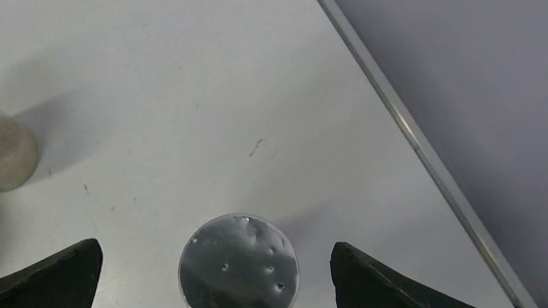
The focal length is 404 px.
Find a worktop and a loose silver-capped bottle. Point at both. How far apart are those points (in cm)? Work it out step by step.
Worktop: pixel (149, 69), depth ≈ 36.4 cm
Loose silver-capped bottle: pixel (238, 273), depth ≈ 18.4 cm
Offset in the image plane ≈ 16.9 cm
Depth offset = 36.4 − 18.4 = 18.0 cm
Total distance = √(offset in the image plane² + depth offset²) = √(16.9² + 18.0²) = 24.7 cm
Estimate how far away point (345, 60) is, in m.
0.364
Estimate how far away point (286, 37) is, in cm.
36.9
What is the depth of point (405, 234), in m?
0.338
